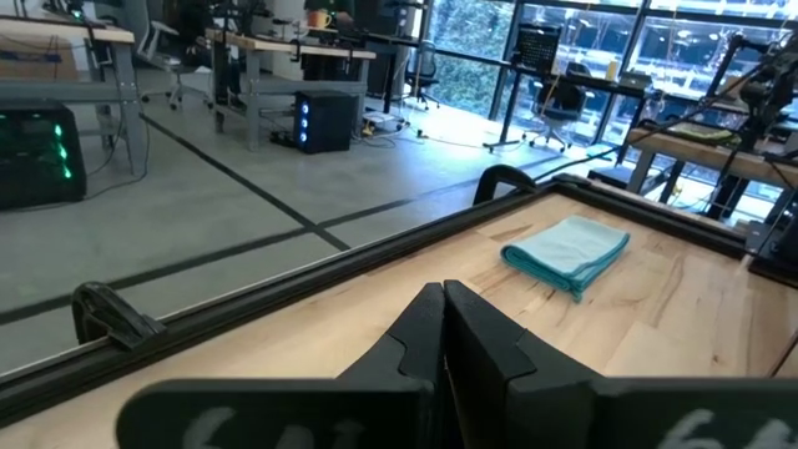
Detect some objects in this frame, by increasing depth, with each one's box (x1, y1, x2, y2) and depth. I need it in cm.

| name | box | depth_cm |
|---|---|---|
| black clamp | [71, 282, 166, 350] | 27.4 |
| wooden workbench | [0, 195, 798, 449] | 45.5 |
| teal folded cloth | [501, 216, 630, 303] | 49.8 |
| black clamp | [473, 165, 536, 206] | 72.0 |
| wooden workbench | [627, 128, 798, 187] | 156.4 |
| black computer tower | [0, 100, 86, 210] | 199.9 |
| wooden workbench | [0, 7, 135, 44] | 224.7 |
| cardboard box | [0, 35, 79, 81] | 232.0 |
| wooden workbench | [206, 29, 377, 60] | 329.5 |
| black computer tower | [293, 91, 357, 153] | 336.6 |
| office chair | [532, 80, 586, 152] | 403.7 |
| office chair | [137, 7, 213, 110] | 422.7 |
| office chair | [405, 41, 440, 110] | 501.5 |

